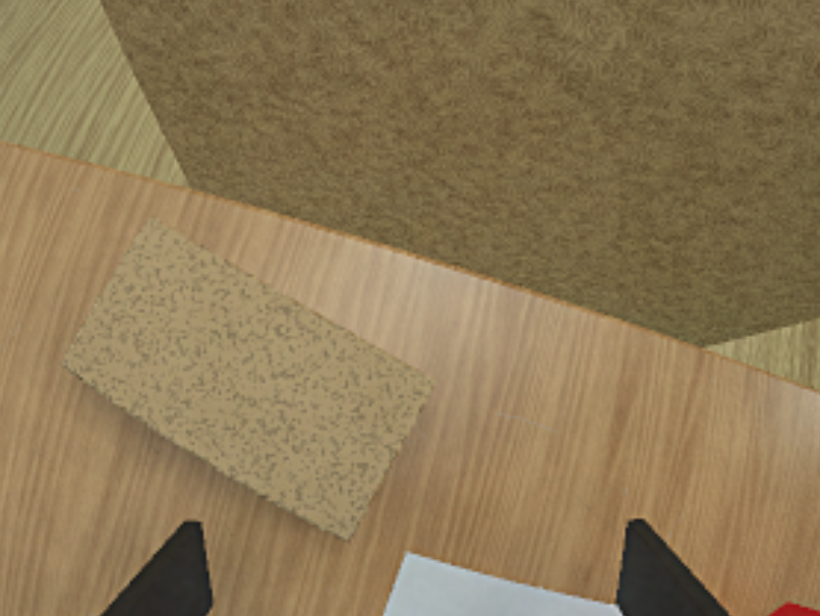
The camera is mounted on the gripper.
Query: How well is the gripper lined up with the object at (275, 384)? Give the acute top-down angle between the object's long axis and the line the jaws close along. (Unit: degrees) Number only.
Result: 29
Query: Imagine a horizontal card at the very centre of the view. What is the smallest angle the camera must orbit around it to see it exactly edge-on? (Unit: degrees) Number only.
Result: 76
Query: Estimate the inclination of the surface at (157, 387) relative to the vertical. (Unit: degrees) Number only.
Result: 90
